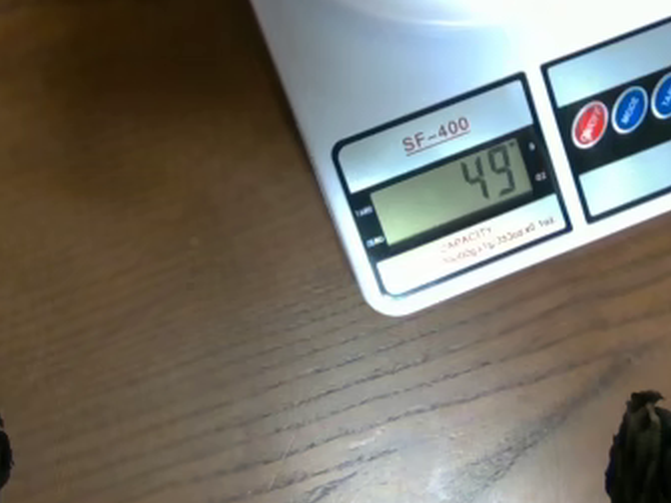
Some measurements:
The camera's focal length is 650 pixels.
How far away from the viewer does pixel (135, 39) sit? 21.8 centimetres.
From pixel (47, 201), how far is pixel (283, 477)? 12.8 centimetres.
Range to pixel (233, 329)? 23.0 centimetres.
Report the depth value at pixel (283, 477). 23.6 centimetres.
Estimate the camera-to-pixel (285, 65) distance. 20.1 centimetres.
